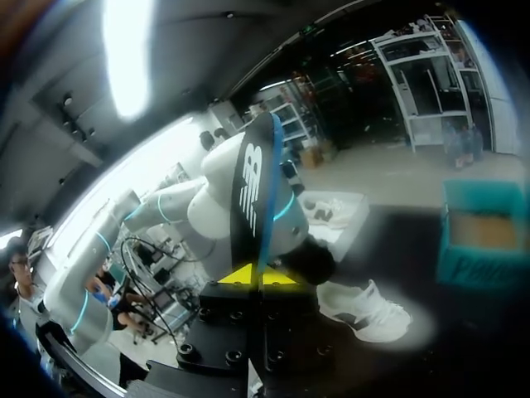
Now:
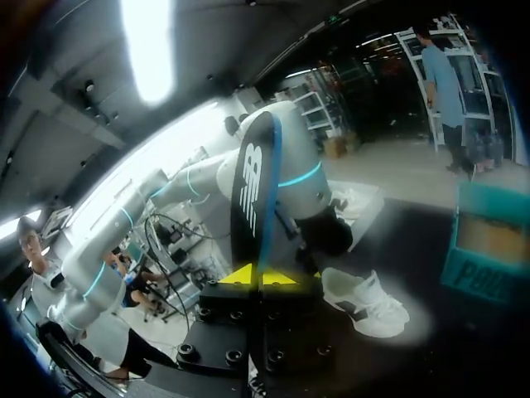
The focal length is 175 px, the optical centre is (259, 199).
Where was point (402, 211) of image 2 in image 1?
[388, 216]
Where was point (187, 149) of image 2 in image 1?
[165, 166]
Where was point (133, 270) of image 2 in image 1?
[117, 293]
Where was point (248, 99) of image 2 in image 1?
[223, 113]
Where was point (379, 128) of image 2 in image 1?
[355, 135]
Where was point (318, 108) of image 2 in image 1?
[293, 119]
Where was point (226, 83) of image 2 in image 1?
[201, 97]
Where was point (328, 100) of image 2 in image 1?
[303, 111]
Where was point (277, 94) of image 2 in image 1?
[251, 107]
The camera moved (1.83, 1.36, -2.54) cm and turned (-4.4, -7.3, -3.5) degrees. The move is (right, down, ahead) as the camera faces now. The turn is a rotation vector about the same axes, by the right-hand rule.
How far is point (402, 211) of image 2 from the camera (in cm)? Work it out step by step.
In image 1: (388, 216)
Lens distortion: too large to triangulate
Estimated depth ≈ 53.4 cm
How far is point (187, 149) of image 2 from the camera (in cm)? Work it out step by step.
In image 1: (165, 166)
Lens distortion: too large to triangulate
Estimated depth ≈ 411.5 cm
